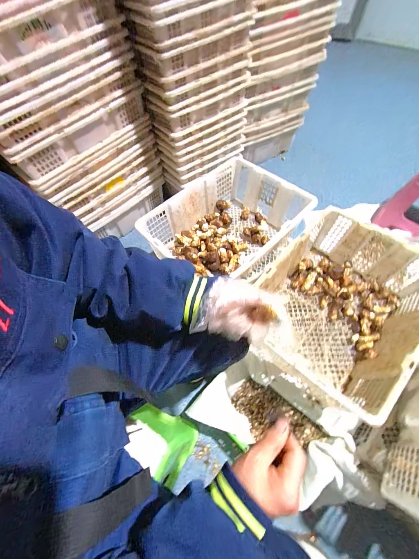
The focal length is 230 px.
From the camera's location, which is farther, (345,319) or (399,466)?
(345,319)

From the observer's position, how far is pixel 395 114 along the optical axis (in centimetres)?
148.0

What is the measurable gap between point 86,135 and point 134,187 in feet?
0.83

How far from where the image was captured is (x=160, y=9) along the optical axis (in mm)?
606

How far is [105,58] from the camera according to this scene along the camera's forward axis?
0.67 metres

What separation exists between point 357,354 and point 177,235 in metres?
0.63

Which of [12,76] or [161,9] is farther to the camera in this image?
[161,9]

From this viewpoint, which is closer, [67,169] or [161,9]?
[161,9]

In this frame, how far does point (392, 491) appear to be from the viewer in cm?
46.8

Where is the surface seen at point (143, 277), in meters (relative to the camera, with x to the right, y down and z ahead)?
(-0.091, -0.002, 0.305)

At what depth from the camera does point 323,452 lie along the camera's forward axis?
57.1 centimetres

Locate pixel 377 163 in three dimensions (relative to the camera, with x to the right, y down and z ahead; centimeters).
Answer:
(101.0, -70.1, 147.0)

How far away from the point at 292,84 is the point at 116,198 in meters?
0.90

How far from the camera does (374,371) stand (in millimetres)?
539

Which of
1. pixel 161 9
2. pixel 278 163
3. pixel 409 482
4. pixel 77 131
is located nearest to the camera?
pixel 409 482

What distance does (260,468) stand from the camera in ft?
0.82

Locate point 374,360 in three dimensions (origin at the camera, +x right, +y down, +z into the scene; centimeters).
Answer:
(39.4, 19.6, 56.8)

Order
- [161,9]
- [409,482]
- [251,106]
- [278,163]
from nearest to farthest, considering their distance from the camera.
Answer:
[409,482] → [161,9] → [251,106] → [278,163]

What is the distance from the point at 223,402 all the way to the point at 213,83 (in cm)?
102.6

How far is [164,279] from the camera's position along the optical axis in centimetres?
30.6

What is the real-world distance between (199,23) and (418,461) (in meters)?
1.15

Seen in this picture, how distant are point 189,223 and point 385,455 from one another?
826 mm

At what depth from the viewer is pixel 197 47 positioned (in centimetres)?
68.6
